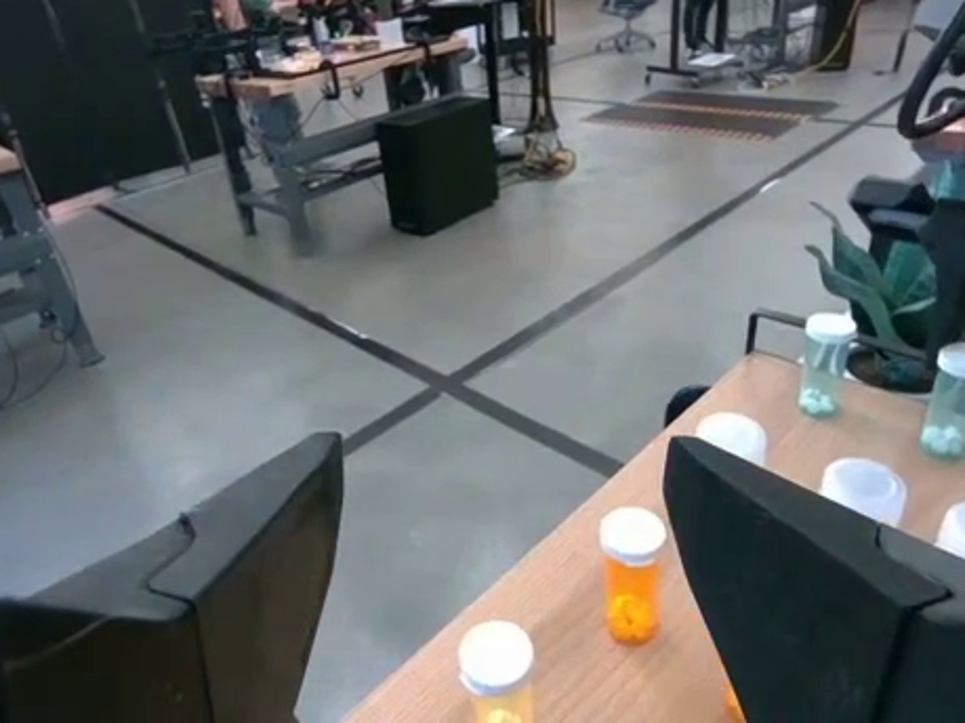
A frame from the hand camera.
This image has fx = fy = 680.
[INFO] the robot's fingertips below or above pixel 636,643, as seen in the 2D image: above
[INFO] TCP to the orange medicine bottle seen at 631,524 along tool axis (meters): 0.146
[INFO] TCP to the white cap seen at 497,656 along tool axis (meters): 0.091
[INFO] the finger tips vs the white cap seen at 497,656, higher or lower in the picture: higher
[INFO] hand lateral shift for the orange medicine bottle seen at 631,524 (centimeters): right: 6.3
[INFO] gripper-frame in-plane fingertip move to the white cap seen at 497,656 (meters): right: 0.004; down: 0.127
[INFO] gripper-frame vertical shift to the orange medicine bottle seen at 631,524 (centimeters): down: 11.0
